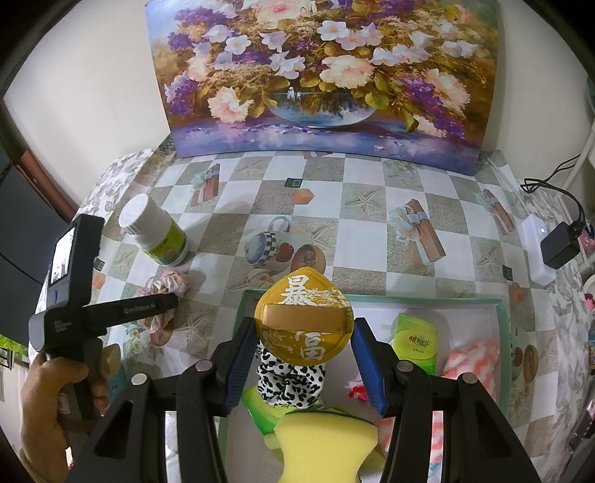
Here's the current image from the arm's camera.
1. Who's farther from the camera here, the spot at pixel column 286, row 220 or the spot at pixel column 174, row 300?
the spot at pixel column 286, row 220
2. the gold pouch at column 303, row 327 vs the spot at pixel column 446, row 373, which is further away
the spot at pixel column 446, row 373
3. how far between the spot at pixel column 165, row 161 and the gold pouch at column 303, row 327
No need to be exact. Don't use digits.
fifty centimetres
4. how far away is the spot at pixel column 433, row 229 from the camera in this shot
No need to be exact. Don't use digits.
twenty-six centimetres
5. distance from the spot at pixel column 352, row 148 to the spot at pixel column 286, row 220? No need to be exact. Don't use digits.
eighteen centimetres
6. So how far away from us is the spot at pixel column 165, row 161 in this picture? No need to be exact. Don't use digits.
forty-one centimetres
